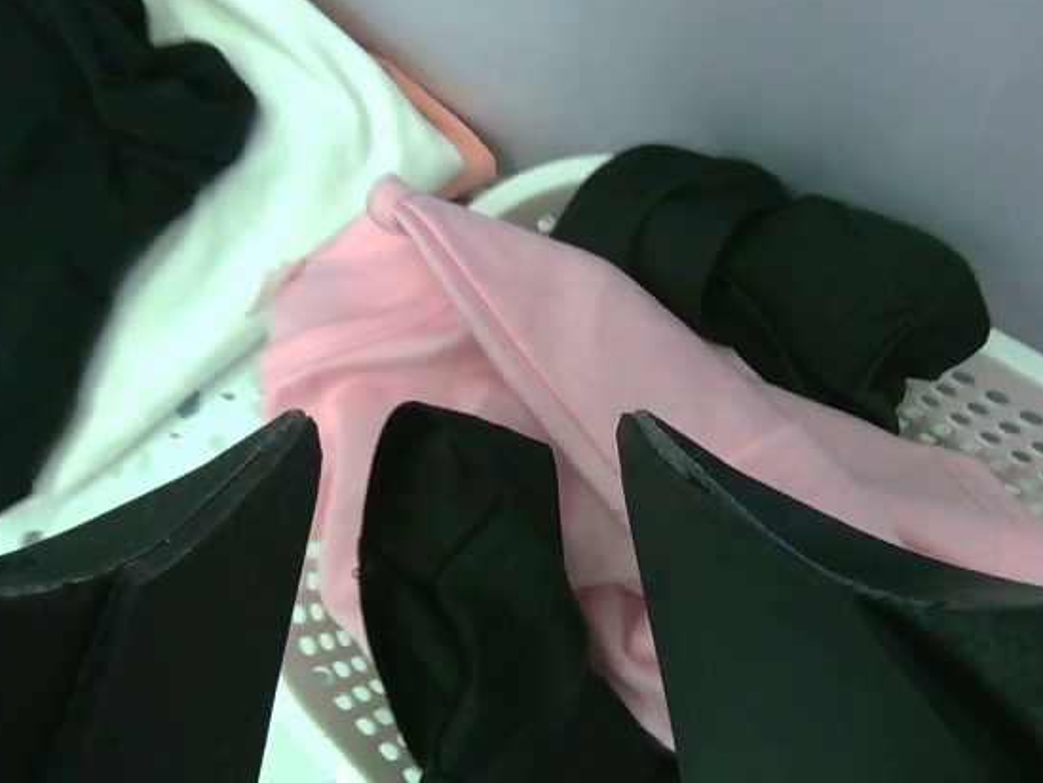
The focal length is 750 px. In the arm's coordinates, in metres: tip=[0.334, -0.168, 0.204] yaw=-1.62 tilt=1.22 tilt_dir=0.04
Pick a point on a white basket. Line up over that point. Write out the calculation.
White basket: pixel (996, 407)
Going straight down, the gripper lands at: (530, 484)
Gap right in the picture: about 0.152 m
Gap up in the picture: about 0.028 m
Picture right, in the arm's axes = (cos(yaw), sin(yaw)) = (cos(-1.62), sin(-1.62)) = (-0.049, -0.999)
Picture up, in the arm's axes = (-sin(yaw), cos(yaw)) = (0.999, -0.049)
Move = gap right * picture right + gap up * picture up = 0.152 * (-0.049, -0.999) + 0.028 * (0.999, -0.049) = (0.021, -0.153) m
New position = tip + move = (0.334, -0.168) + (0.021, -0.153) = (0.355, -0.321) m
Distance to move = sqrt(0.021^2 + (-0.153)^2) = 0.154 m
Already lined up (within 0.02 m)? 0.154 >= 0.02, so no
